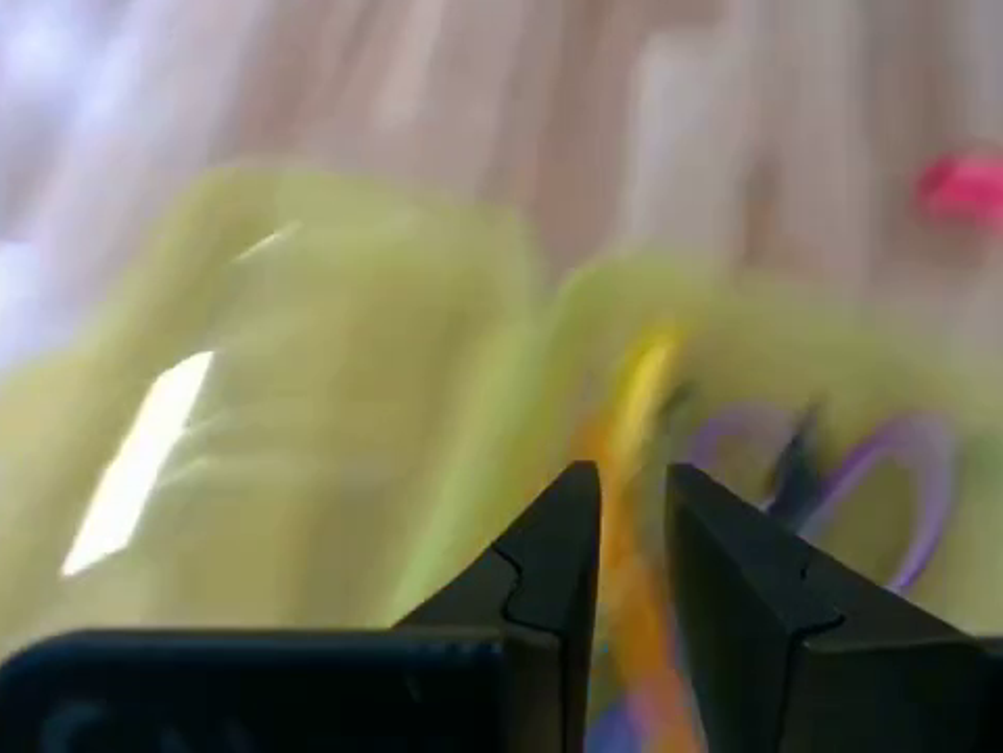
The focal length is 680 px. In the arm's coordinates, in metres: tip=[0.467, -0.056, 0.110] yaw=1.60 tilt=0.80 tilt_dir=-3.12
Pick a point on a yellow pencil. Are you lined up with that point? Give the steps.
Yellow pencil: pixel (625, 452)
Where the gripper would land if lowered vertically: (616, 593)
Error right in the picture ≈ 0.004 m
Error up in the picture ≈ 0.044 m
Picture right, in the arm's axes = (cos(yaw), sin(yaw)) = (cos(1.60), sin(1.60)) = (-0.029, 1.000)
Picture up, in the arm's axes = (-sin(yaw), cos(yaw)) = (-1.000, -0.029)
Move = error right × picture right + error up × picture up = 0.004 × (-0.029, 1.000) + 0.044 × (-1.000, -0.029) = (-0.044, 0.003) m
Goal = tip + move = (0.467, -0.056) + (-0.044, 0.003) = (0.423, -0.053) m
Distance to move = √((-0.044)² + 0.003²) = 0.044 m
Lined up (within 0.02 m)? 0.044 ≥ 0.02, so no
